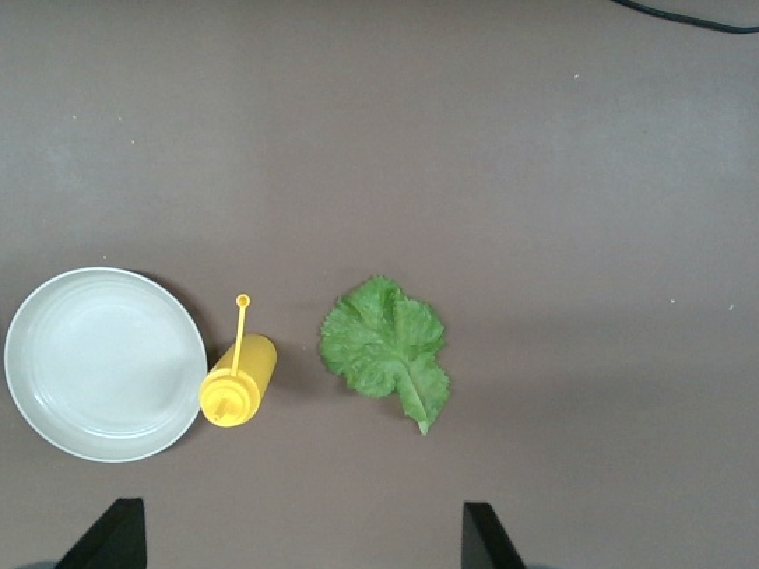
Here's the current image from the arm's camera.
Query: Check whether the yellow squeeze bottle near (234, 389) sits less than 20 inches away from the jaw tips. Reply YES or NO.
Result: YES
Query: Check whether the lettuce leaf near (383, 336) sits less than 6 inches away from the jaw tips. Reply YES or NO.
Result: NO
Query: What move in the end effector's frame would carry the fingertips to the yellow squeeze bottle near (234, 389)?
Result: left: 2.8 inches, down: 0.9 inches, forward: 9.6 inches
